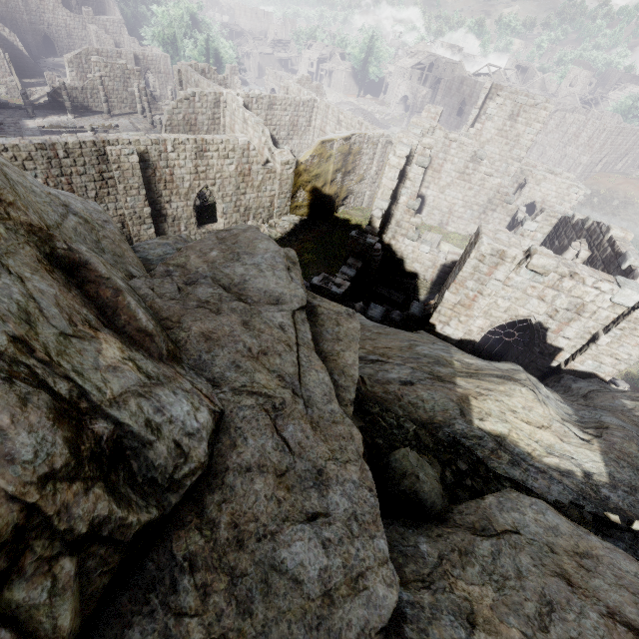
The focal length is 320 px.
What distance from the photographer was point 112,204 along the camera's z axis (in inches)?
710

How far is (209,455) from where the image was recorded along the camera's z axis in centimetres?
258

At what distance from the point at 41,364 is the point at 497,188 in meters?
30.2

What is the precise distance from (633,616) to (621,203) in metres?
61.0

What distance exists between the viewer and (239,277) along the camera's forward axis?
4730 millimetres

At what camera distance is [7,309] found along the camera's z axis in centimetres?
212

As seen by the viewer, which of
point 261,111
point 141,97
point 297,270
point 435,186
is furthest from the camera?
point 141,97

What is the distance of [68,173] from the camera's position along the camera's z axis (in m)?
16.0

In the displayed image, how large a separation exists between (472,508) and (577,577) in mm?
1005

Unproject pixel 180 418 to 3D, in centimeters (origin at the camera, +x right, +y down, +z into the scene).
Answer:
(-109, 78, 250)

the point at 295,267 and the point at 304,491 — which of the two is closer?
the point at 304,491

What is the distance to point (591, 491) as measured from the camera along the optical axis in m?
4.95

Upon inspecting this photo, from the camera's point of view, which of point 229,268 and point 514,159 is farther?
point 514,159

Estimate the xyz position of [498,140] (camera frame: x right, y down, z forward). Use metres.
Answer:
(15.36, -15.36, 27.38)

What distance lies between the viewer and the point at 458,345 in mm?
12367

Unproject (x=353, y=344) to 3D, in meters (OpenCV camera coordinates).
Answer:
(0.49, 0.36, 4.58)

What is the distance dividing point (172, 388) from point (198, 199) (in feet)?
88.8

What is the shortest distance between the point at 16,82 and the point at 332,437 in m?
59.6

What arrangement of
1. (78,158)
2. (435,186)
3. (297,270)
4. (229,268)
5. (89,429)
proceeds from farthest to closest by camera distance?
(435,186) → (78,158) → (297,270) → (229,268) → (89,429)

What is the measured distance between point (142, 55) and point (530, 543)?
6402 centimetres

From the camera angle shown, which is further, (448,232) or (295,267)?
(448,232)

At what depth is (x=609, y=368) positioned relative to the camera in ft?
34.0

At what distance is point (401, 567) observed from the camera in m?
2.92
